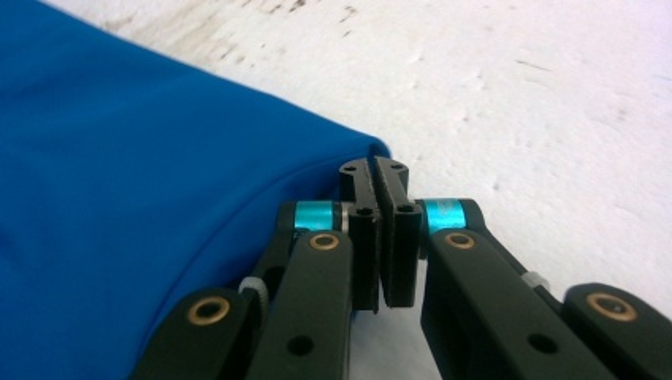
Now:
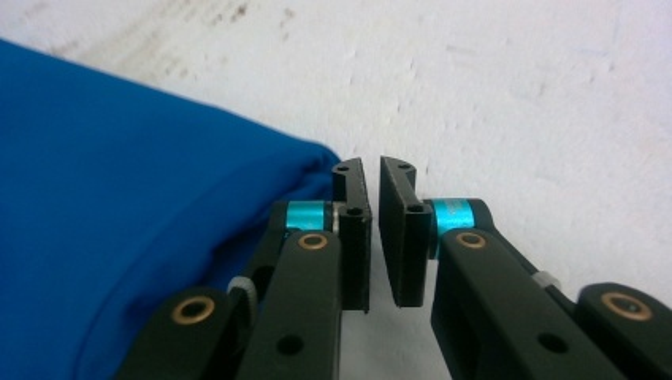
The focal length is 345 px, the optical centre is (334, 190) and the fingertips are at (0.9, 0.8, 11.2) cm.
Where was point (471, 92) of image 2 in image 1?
[544, 110]
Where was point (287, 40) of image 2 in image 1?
[348, 36]
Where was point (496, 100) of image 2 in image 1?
[571, 121]
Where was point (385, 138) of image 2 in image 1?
[453, 149]
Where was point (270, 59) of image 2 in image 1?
[330, 54]
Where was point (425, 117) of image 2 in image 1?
[495, 132]
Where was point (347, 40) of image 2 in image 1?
[412, 43]
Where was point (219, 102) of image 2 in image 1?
[276, 92]
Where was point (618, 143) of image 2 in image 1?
out of view
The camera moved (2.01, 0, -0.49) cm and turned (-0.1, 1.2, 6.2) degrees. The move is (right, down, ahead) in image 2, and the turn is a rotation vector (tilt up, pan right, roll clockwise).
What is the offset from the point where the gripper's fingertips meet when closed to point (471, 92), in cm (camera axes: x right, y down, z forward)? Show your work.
Match in image 1: (544, 110)
Lens distortion: small
With the camera's turn undone = (544, 110) rotated by (0.1, -1.2, -6.2) degrees = (525, 89)
Disparity in x = 525 − 471 = 54 px
Pixels from centre = 525 − 334 = 191 px
Depth = (focal length × move right − pixels from centre × move ahead) / disparity = (345 × 2.01 − 191 × (-0.49)) / 54 = (693.45 − (-93.59)) / 54 = 787.04 / 54 = 14.6 cm
Right of the camera = (x − centre x) × depth / focal length = (471 − 334) × 14.6 / 345 = 5.8 cm
Down from the camera = (y − centre y) × depth / focal length = (92 − 190) × 14.6 / 345 = -4.1 cm
From the fingertips = (right, down, depth) − fingertips = (5.8, -4.1, 14.6) − (0.9, 0.8, 11.2) = (4.9, -4.9, 3.4) cm
Between the fingers? no
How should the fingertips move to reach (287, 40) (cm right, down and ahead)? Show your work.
Match in image 1: (348, 36)
Lens distortion: small
With the camera's turn undone = (348, 36) rotated by (0.1, -1.2, -6.2) degrees = (324, 35)
Disparity in x = 324 − 287 = 37 px
Pixels from centre = 324 − 334 = -10 px
Depth = (focal length × move right − pixels from centre × move ahead) / disparity = (345 × 2.01 − (-10) × (-0.49)) / 37 = (693.45 − 4.9) / 37 = 688.55 / 37 = 18.6 cm
Right of the camera = (x − centre x) × depth / focal length = (287 − 334) × 18.6 / 345 = -2.5 cm
Down from the camera = (y − centre y) × depth / focal length = (40 − 190) × 18.6 / 345 = -8.1 cm
From the fingertips = (right, down, depth) − fingertips = (-2.5, -8.1, 18.6) − (0.9, 0.8, 11.2) = (-3.4, -8.9, 7.4) cm
Between the fingers? no
